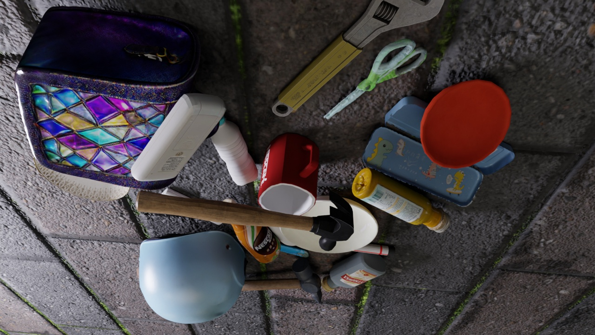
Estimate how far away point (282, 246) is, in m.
0.901
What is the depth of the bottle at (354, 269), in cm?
94.2
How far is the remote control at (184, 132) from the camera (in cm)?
50.5
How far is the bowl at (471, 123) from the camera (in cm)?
56.2
